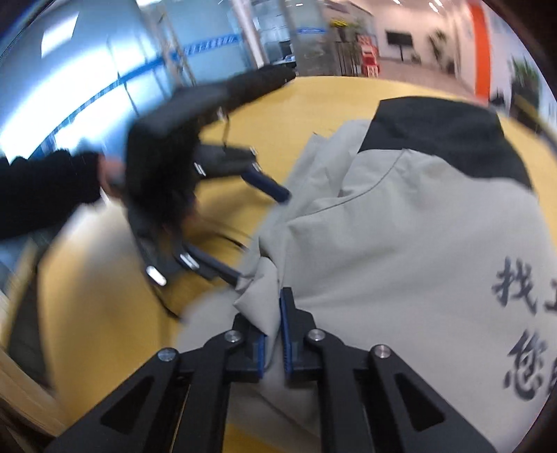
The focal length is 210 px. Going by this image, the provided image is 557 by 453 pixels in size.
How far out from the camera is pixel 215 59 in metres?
1.453

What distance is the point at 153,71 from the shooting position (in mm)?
1114

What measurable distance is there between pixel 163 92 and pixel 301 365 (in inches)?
74.74

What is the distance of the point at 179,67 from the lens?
1.231 m

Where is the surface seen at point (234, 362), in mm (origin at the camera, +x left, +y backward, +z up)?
(12, -70, -46)

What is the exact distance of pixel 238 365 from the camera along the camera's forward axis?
68mm

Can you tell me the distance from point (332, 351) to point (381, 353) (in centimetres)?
2.0

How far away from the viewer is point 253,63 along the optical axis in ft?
5.767

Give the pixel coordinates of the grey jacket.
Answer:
(400, 251)

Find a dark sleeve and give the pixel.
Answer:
[41, 192]

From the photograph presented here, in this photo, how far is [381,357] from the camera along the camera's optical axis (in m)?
0.063

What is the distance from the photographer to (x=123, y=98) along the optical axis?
3.445 feet

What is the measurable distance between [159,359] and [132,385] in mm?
17

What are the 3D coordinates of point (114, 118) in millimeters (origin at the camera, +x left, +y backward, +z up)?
(1099, -1073, 848)

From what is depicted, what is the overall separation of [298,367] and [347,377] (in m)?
0.019

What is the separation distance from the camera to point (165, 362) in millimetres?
62
